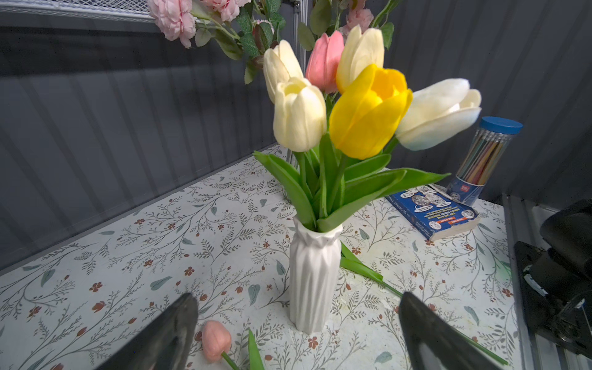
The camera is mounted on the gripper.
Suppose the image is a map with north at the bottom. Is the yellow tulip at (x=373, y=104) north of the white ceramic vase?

No.

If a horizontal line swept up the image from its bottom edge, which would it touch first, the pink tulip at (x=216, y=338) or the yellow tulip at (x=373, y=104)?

The pink tulip.

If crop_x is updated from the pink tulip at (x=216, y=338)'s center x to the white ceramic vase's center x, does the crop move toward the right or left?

Right.

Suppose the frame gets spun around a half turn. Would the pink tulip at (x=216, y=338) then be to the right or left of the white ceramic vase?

Right.

